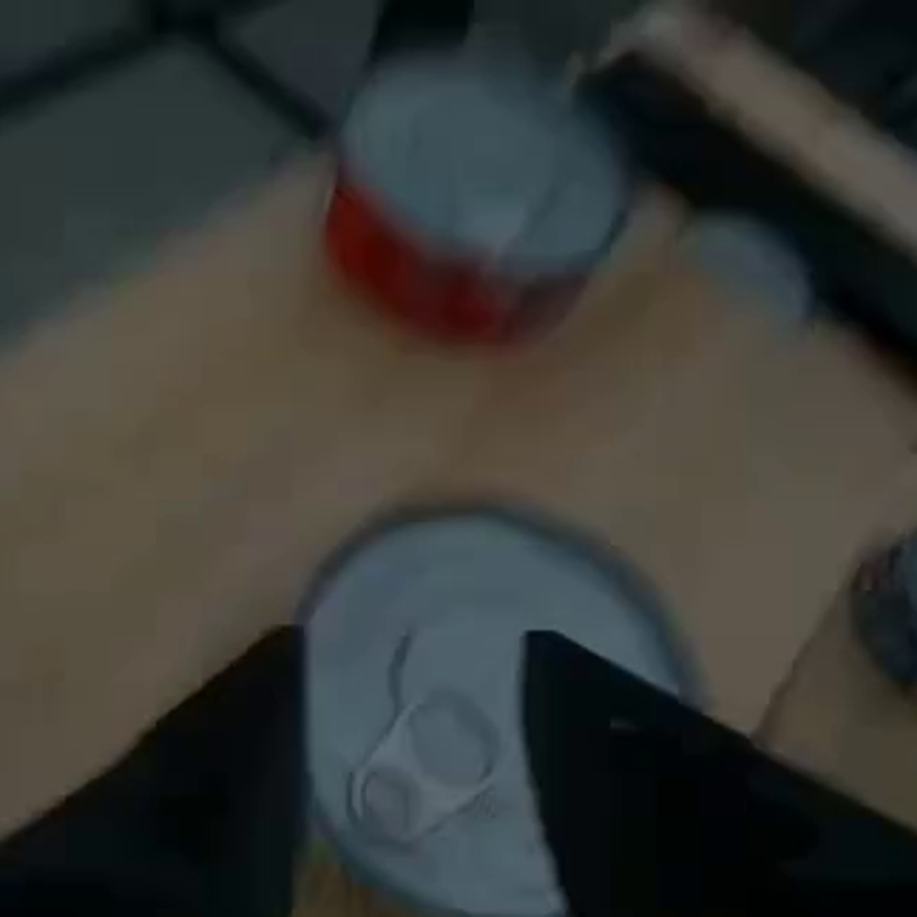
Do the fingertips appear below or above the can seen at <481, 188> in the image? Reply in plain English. In the image, the fingertips are below the can seen at <481, 188>.
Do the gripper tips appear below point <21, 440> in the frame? Yes.
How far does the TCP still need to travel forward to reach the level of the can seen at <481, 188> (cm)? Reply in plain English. For the fingertips to be even with the can seen at <481, 188>, the arm must advance 16.2 cm.
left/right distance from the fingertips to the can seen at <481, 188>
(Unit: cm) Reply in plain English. With respect to the gripper tips, the lateral displacement of the can seen at <481, 188> is 2.6 cm right.
